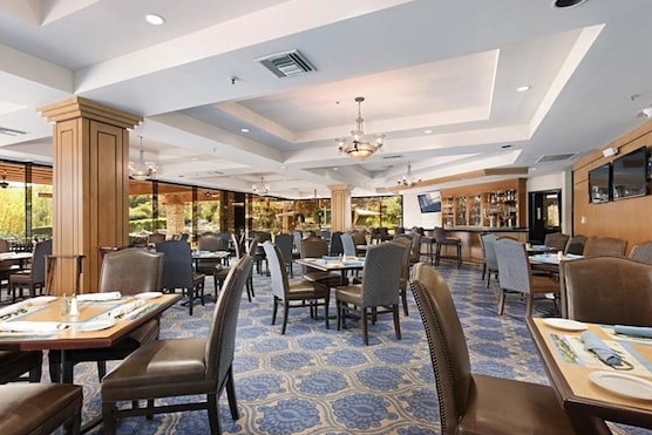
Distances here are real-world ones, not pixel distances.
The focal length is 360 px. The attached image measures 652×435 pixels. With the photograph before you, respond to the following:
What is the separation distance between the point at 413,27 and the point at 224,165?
24.2 ft

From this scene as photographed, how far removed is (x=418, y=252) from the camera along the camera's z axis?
23.2 ft

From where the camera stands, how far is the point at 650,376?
1.22m

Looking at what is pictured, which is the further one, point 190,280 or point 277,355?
point 190,280

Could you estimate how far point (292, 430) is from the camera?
2.17 m

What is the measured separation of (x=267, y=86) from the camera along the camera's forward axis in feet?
12.3

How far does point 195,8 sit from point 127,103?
6.21 ft

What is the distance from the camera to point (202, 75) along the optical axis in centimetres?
344

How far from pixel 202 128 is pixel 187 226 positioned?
334 inches

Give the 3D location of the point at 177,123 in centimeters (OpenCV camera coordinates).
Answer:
(-224, -141, 532)

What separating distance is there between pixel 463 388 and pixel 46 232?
992cm

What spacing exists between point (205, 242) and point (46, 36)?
16.3 ft

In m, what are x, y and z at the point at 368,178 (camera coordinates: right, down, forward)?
(1.59, -1.44, 13.34)

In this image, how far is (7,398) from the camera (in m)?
1.50

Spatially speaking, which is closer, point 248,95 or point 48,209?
point 248,95

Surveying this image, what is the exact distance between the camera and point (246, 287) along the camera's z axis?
19.6 ft

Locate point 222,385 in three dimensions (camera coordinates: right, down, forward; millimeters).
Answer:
(-573, 926, 1955)

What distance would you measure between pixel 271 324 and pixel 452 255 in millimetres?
7843

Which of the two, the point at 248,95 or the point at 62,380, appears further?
the point at 248,95

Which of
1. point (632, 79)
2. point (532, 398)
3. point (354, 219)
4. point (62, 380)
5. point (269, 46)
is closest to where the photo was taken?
point (532, 398)

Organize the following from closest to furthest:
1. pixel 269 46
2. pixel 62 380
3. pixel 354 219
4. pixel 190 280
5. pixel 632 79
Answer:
1. pixel 62 380
2. pixel 269 46
3. pixel 632 79
4. pixel 190 280
5. pixel 354 219

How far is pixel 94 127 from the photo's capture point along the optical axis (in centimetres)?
412

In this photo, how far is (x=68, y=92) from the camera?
376 centimetres
